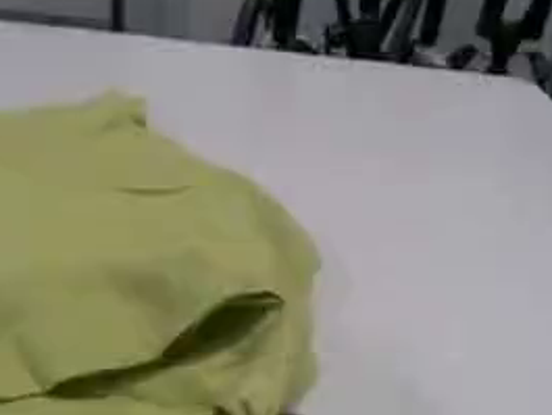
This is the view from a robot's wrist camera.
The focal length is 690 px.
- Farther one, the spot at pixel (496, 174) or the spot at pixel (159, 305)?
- The spot at pixel (496, 174).
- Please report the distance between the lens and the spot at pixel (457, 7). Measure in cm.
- 141.6 cm.
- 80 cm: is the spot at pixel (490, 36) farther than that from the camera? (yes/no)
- Yes.
